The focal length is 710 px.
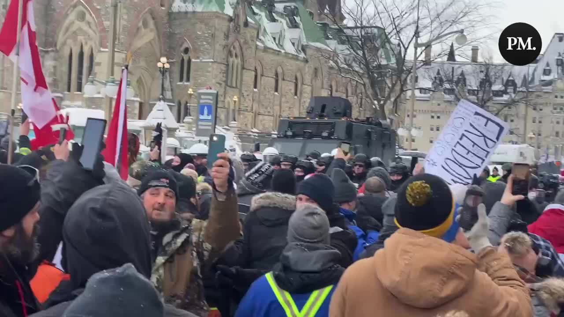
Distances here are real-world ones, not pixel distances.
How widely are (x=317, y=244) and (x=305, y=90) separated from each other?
65.2 metres

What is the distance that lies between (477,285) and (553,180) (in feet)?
35.0

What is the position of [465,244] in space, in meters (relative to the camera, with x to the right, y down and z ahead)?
(0.77, 0.36, 2.95)

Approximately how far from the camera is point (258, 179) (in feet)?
23.1

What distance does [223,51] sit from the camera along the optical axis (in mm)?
51031

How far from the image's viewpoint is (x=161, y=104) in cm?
2286

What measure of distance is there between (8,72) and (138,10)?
9303 mm

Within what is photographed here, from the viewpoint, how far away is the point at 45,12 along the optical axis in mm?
43688

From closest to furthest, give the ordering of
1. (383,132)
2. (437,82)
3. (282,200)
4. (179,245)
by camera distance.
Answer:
(179,245), (282,200), (383,132), (437,82)

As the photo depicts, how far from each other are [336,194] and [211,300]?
2.22 metres

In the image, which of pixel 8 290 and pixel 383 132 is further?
pixel 383 132

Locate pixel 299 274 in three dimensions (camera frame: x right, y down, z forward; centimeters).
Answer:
(9, 59, 358)

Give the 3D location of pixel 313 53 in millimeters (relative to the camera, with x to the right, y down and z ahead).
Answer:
(3158, -10536, 70812)

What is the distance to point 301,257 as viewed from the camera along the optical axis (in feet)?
11.8

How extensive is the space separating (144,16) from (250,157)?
3607 cm

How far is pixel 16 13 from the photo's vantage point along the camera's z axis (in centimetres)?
762

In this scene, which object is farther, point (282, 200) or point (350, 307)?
point (282, 200)

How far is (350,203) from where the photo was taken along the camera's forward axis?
6344mm

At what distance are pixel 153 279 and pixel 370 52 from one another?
2478 centimetres

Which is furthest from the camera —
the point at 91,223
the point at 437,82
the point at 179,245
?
the point at 437,82

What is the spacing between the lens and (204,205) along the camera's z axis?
19.0ft

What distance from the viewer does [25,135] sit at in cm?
845

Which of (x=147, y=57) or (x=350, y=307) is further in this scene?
(x=147, y=57)
